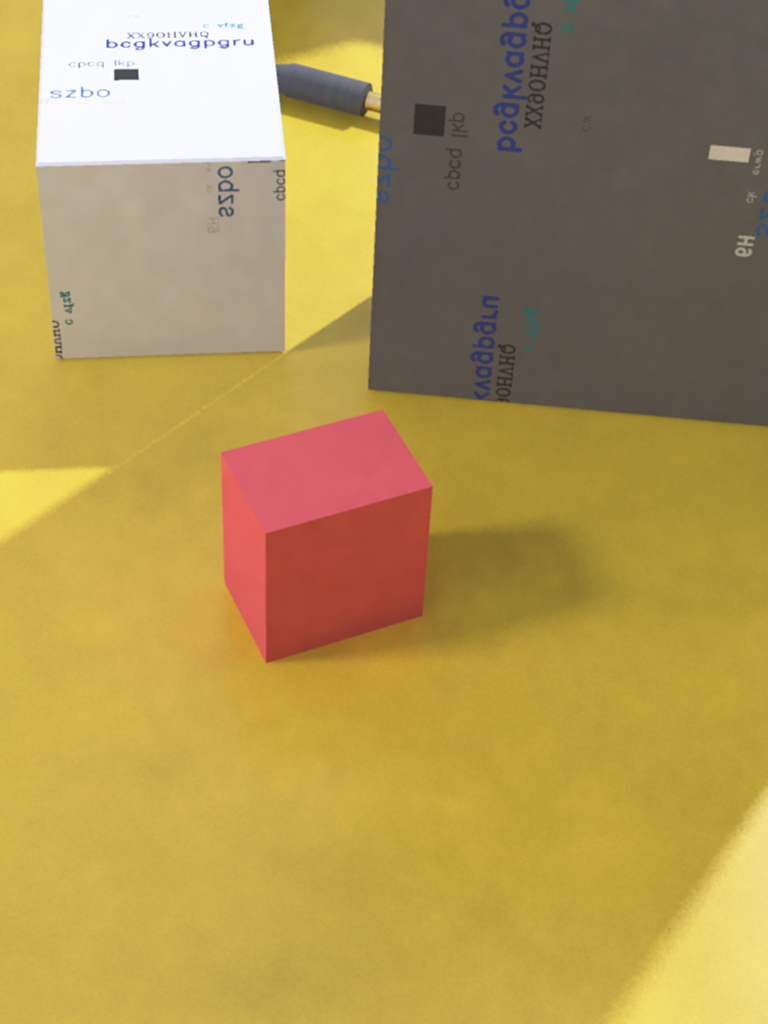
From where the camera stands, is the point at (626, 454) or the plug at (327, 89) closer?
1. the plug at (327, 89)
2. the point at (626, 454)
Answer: 2
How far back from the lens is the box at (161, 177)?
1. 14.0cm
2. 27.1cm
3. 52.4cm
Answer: 3
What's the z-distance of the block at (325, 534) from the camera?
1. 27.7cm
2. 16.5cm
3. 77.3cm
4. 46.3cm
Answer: 4
